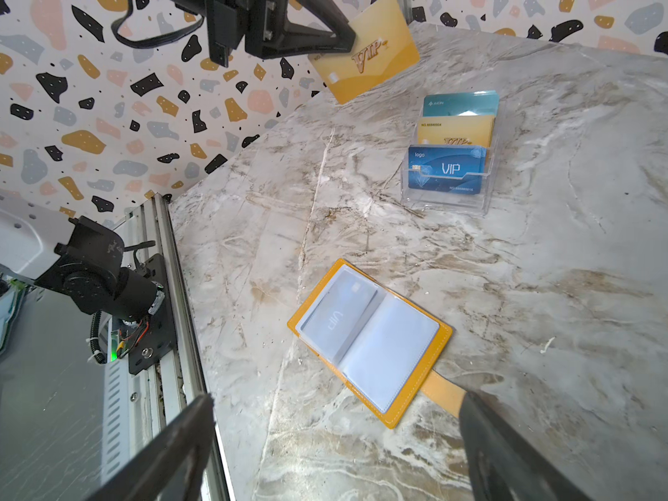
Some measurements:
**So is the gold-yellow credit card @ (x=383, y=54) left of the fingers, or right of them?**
right

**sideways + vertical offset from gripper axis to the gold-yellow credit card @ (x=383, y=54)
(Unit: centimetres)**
4.3 right / 11.7 up

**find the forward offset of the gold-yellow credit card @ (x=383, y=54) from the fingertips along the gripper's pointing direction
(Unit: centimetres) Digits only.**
22.0

